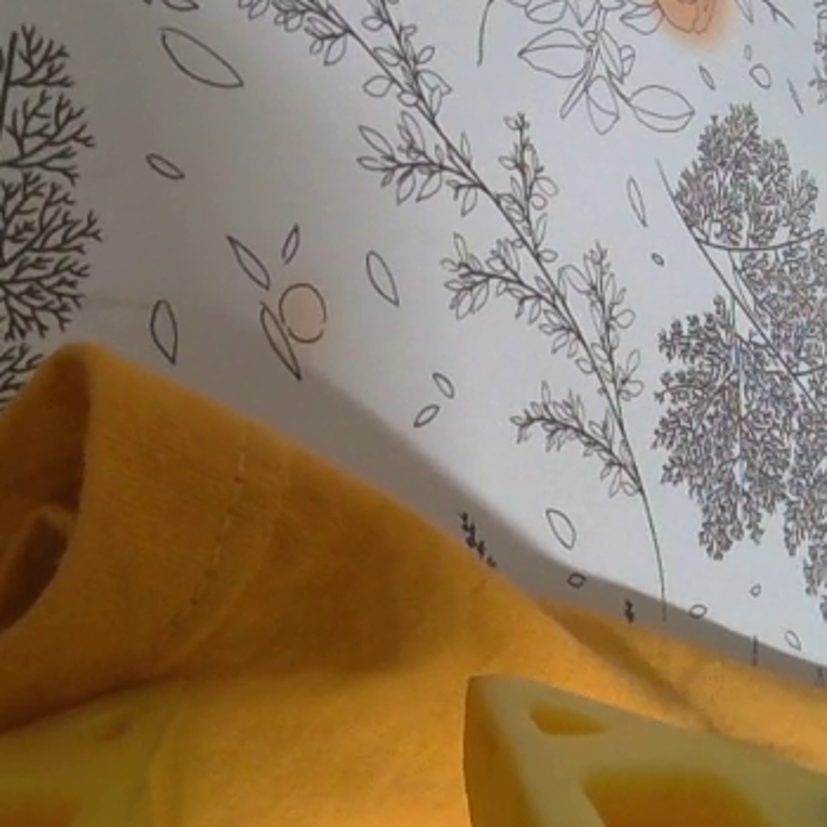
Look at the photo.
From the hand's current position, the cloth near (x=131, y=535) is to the left.
